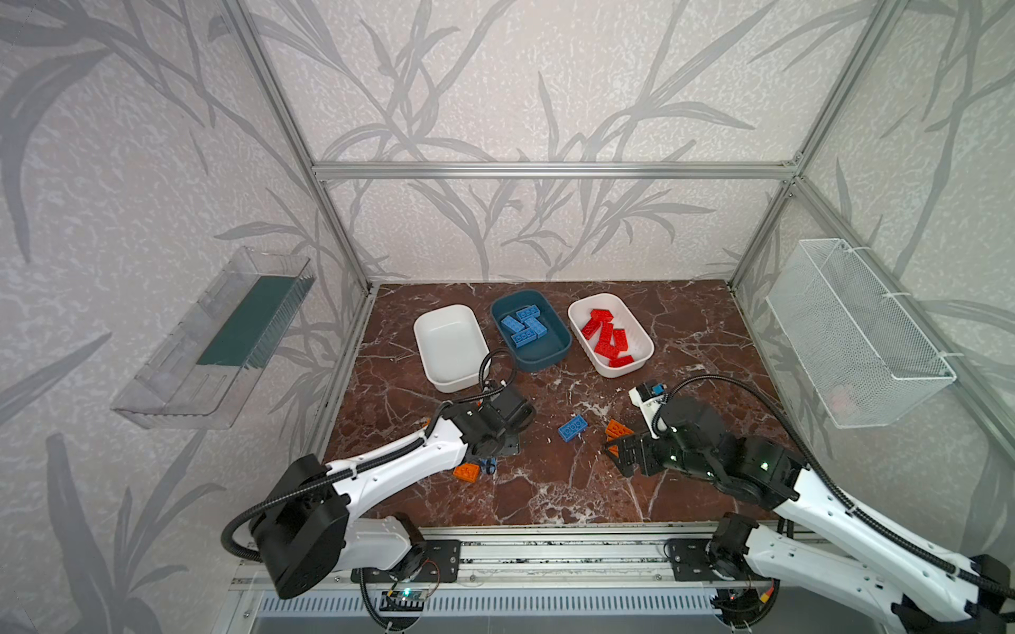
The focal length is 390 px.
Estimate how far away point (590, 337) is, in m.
1.09
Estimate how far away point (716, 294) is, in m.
1.22
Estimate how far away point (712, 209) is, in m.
1.08
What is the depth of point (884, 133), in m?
0.75
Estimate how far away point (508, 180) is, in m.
1.00
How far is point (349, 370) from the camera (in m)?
1.05
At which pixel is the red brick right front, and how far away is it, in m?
(591, 327), 1.095 m
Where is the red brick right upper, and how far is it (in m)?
(621, 341), 1.070 m
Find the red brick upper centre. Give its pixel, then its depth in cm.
(597, 316), 109.6 cm
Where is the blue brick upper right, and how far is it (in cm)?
(509, 321), 110.6 cm
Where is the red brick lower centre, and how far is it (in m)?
(604, 347), 1.055 m
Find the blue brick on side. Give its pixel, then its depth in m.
(532, 311), 1.128 m
